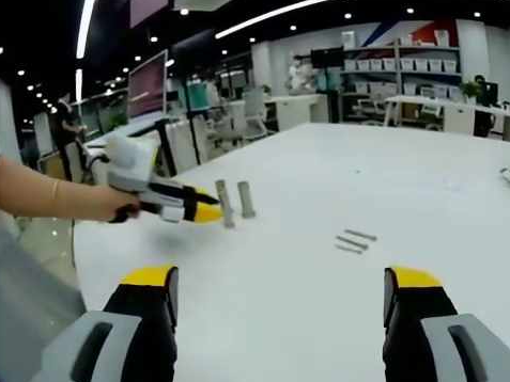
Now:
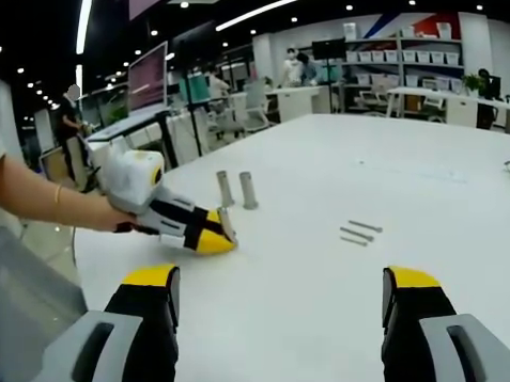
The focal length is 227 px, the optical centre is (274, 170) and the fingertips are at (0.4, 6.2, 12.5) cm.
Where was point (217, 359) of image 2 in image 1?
[215, 360]
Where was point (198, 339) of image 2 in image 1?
[196, 341]
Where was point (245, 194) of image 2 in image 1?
[243, 203]
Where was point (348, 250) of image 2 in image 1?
[344, 258]
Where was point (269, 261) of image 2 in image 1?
[266, 269]
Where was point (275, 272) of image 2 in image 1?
[272, 279]
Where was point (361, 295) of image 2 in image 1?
[357, 301]
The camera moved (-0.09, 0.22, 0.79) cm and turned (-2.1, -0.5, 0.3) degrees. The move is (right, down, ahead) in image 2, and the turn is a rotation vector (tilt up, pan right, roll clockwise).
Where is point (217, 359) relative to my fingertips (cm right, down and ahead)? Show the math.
Match in image 1: (215, 360)
Lens distortion: too large to triangulate
Estimated depth ~ 14.6 cm
Right of the camera ~ -5.1 cm
Down from the camera ~ 17.0 cm
Offset = (right, down, depth) - fingertips = (-5.1, 17.0, 14.6) - (0.4, 6.2, 12.5) = (-5.5, 10.8, 2.1) cm
Would closing now pinch that exact spot? no
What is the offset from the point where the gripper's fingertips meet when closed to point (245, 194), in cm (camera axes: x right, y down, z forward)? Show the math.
Match in image 1: (243, 203)
Lens distortion: small
With the camera's turn undone = (243, 203) rotated by (2.1, 0.5, -0.3) degrees = (245, 195)
Shift in y = 195 - 194 = 1 px, too small to triangulate
Estimated depth ~ 38.2 cm
Right of the camera ~ -4.9 cm
Down from the camera ~ 4.2 cm
Offset = (right, down, depth) - fingertips = (-4.9, 4.2, 38.2) - (0.4, 6.2, 12.5) = (-5.3, -2.0, 25.7) cm
Would closing now pinch that exact spot? no
